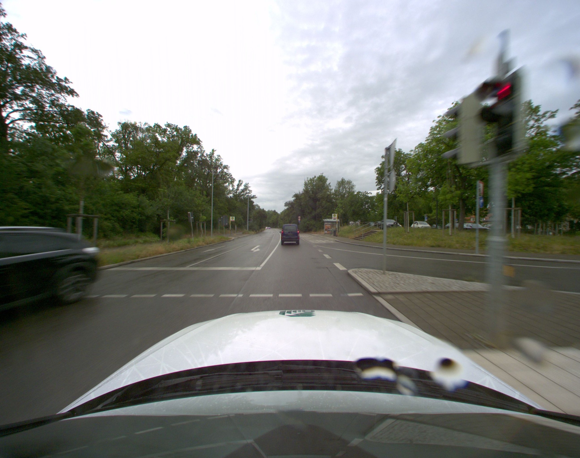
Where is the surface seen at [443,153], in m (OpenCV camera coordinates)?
(2.14, -1.05, 3.10)

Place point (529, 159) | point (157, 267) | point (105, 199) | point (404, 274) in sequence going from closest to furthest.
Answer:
point (404, 274), point (157, 267), point (529, 159), point (105, 199)

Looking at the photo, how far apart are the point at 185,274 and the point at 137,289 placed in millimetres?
1791

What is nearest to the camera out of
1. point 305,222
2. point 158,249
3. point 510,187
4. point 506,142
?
point 506,142

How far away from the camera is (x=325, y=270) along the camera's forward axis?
743 centimetres

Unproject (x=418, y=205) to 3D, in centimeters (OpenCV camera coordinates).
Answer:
(3653, -633, 6357)

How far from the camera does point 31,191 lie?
12711mm

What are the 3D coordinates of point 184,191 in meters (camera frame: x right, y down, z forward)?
(-13.68, -4.47, 27.01)

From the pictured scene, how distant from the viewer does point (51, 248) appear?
430 cm

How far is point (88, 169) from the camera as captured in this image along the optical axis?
8618 millimetres

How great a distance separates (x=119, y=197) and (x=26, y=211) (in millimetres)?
10413

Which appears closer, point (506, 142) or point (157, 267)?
point (506, 142)

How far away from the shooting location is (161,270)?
7981 mm

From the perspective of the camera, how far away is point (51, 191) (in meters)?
13.4

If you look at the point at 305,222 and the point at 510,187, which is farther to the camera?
the point at 305,222

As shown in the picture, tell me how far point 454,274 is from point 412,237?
10.9m

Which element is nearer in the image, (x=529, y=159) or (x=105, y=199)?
(x=529, y=159)

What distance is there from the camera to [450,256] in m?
10.4

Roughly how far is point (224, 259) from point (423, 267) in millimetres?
8557

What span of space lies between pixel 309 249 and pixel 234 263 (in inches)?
260

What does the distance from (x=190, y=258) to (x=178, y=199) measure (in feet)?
73.1

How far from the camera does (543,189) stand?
2341 centimetres

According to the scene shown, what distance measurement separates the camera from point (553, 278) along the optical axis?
19.8 feet
